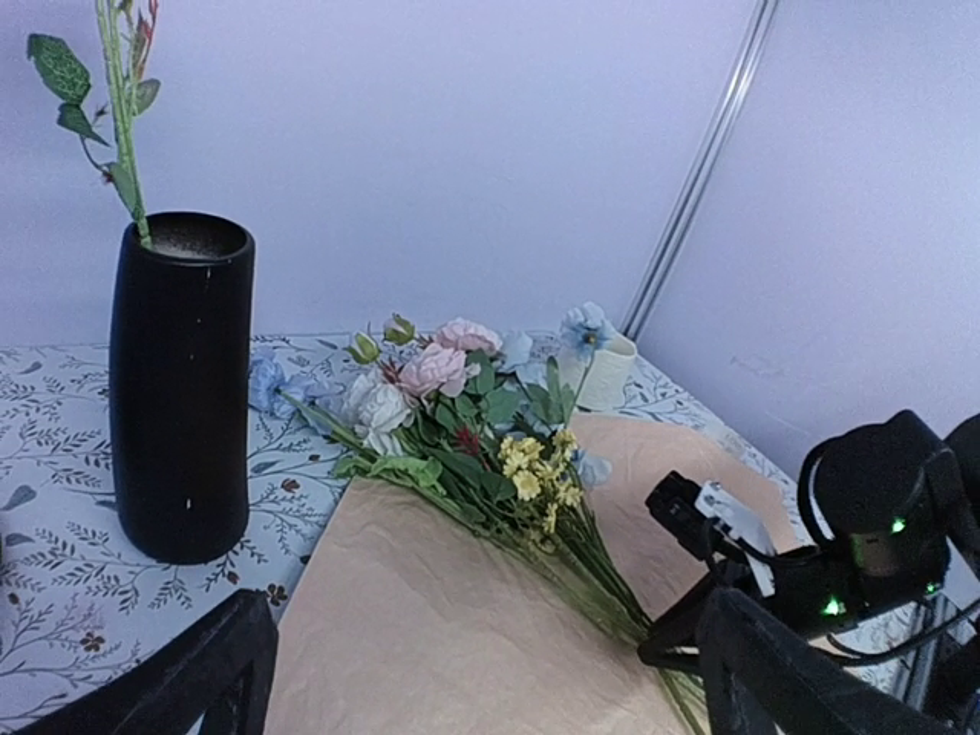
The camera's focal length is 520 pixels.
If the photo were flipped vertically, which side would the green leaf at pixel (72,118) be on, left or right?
left
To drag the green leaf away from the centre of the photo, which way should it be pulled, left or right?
left
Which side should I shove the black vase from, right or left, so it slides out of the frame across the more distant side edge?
left
